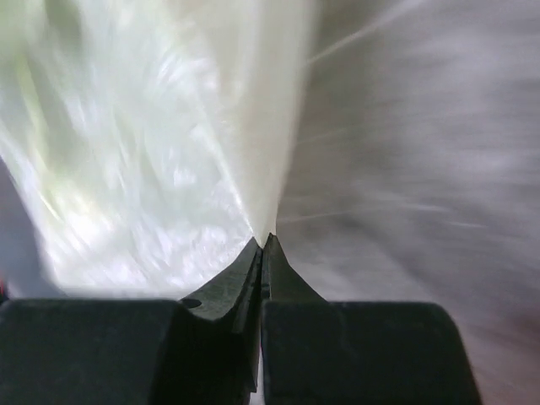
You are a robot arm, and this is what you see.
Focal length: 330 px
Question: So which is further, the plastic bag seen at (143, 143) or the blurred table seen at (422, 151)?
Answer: the plastic bag

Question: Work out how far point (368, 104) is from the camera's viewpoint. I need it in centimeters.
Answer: 14.6 centimeters from the camera.

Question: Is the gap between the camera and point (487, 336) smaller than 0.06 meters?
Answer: No.

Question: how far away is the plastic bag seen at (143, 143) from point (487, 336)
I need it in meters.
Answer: I'd say 0.234 meters.

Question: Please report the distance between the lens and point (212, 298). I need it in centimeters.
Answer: I'd estimate 7.9 centimeters.

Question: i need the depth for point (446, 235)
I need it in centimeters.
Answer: Approximately 15.0 centimeters.

